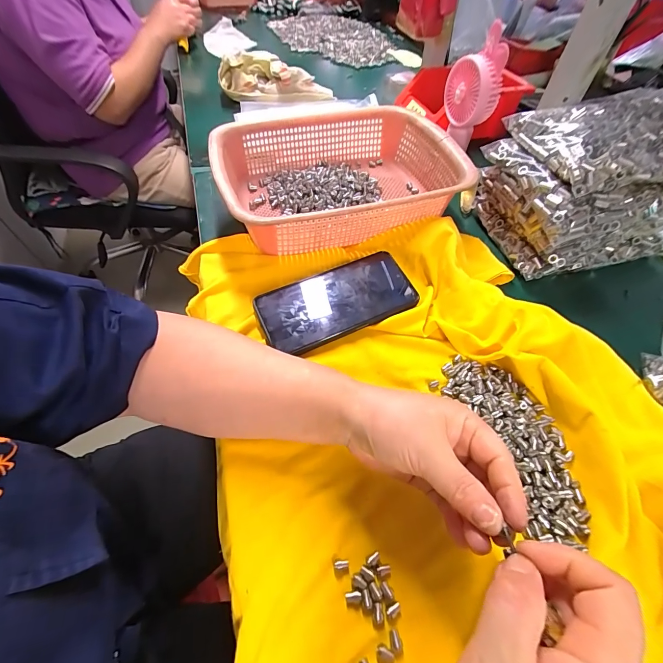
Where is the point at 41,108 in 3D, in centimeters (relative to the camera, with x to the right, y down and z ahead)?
(-64.2, -49.3, 73.7)

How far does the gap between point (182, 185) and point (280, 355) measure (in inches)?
34.77

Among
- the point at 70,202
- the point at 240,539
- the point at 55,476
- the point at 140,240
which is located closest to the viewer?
the point at 55,476

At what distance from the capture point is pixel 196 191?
463 millimetres

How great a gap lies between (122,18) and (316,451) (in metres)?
1.068

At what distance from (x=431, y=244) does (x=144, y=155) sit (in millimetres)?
850

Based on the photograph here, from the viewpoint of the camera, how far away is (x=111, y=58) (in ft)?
2.328

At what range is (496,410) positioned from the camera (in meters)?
0.291

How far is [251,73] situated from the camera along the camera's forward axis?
62.2 cm

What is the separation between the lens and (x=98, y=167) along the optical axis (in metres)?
0.772

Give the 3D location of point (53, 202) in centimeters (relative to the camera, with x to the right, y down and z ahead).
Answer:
(-74.8, -34.7, 89.8)

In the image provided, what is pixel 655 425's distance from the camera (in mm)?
296

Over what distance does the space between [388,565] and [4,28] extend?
1.049 metres

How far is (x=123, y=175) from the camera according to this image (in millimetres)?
792

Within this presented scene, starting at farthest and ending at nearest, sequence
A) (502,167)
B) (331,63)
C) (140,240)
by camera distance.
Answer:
(140,240)
(331,63)
(502,167)

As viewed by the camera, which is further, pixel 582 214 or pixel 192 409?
pixel 582 214

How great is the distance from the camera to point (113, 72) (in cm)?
72.3

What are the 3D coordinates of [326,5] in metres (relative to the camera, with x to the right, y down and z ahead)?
(-0.016, -0.977, 1.000)

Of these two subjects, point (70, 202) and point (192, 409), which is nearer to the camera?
point (192, 409)

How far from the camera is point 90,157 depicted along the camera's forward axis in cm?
75.6

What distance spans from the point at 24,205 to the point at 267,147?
0.890m

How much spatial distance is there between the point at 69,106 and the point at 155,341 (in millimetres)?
820
